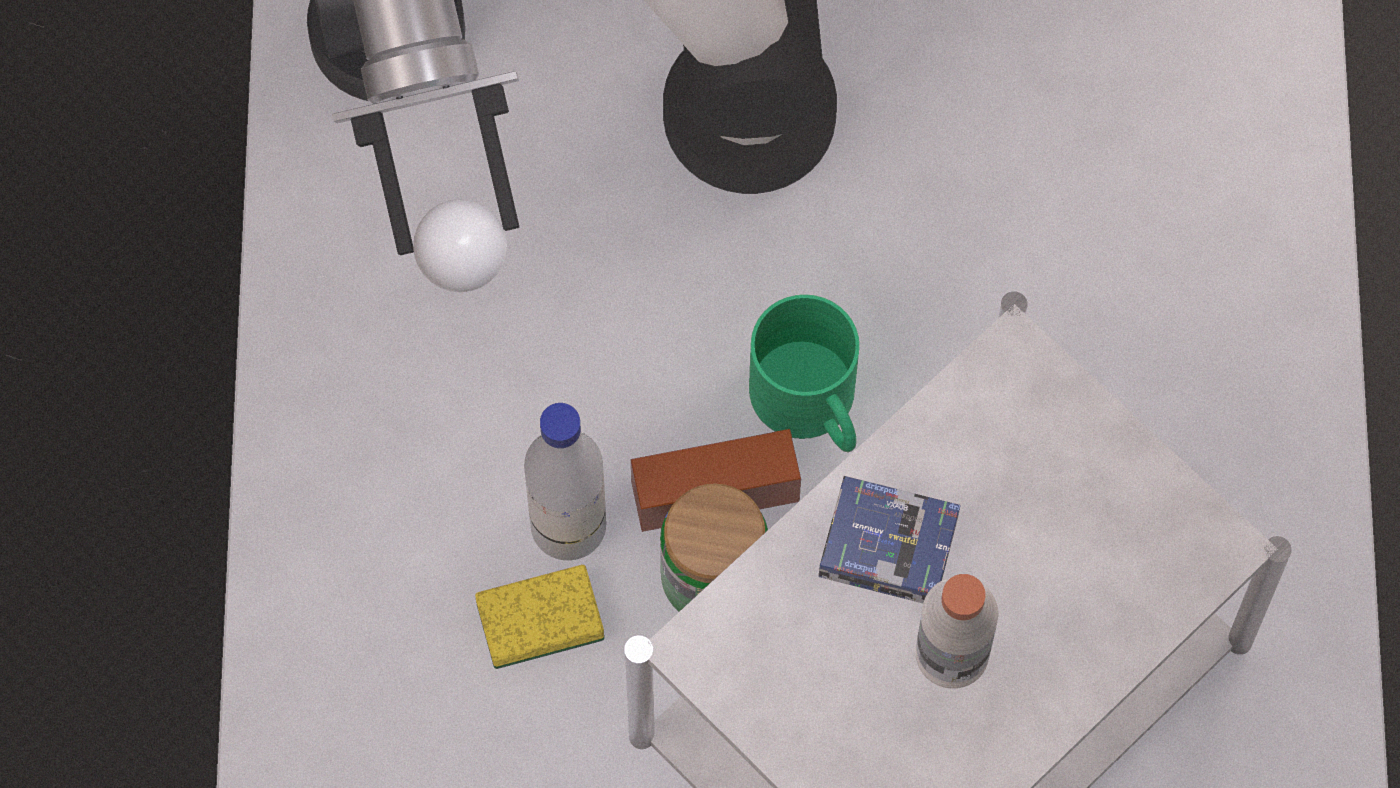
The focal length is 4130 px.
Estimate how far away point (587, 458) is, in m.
3.106
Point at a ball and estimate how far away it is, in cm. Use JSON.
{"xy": [459, 245], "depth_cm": 292.1}
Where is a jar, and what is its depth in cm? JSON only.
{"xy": [705, 538], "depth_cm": 314.3}
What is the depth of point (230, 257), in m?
4.121
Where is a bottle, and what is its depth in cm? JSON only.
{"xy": [565, 486], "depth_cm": 311.0}
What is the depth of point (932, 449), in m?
3.047
